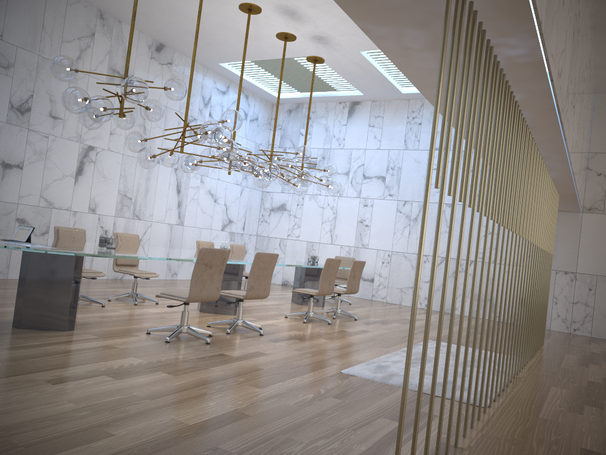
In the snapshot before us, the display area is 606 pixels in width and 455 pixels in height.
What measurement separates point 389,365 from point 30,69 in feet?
24.5

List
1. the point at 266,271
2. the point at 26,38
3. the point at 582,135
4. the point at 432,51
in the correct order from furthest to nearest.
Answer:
1. the point at 26,38
2. the point at 582,135
3. the point at 266,271
4. the point at 432,51

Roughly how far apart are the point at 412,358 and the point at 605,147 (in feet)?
24.9

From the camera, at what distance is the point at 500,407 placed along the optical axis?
4.35 m

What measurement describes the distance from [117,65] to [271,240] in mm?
6198

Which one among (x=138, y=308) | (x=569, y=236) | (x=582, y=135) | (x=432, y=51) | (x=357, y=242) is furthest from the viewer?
(x=357, y=242)

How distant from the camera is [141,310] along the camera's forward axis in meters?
7.07

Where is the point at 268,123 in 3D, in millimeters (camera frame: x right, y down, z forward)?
(-973, -2920, 14752)

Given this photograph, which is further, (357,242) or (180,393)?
(357,242)

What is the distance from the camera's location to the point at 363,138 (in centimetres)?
1341

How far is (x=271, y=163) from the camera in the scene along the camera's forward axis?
7.81 m

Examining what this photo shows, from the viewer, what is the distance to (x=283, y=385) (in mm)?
4197

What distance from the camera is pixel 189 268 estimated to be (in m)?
12.4

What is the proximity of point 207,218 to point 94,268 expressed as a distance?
3.35 metres

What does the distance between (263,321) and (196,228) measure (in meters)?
5.67

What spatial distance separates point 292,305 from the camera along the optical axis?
980 centimetres

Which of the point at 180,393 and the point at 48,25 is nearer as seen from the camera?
the point at 180,393

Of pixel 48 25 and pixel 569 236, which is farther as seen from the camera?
pixel 569 236

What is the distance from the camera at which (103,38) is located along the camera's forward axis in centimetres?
983

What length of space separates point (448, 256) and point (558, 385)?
3716mm

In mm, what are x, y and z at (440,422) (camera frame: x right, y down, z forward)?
(749, 1061, 2856)

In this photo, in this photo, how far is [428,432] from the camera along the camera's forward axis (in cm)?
265

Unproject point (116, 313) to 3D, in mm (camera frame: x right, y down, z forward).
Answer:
(-2343, 1084, 6607)
